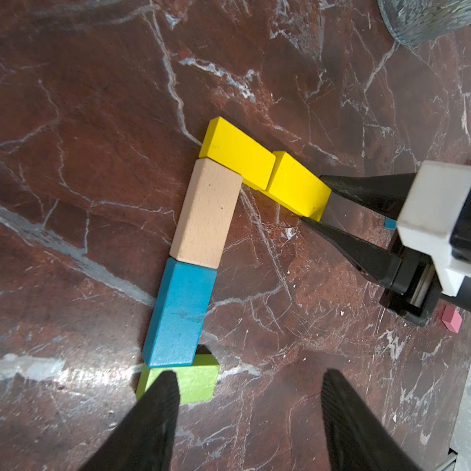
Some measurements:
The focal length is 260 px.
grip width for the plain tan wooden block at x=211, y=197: 3cm
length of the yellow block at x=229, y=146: 5cm
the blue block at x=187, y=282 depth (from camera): 16cm
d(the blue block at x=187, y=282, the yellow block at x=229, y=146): 8cm
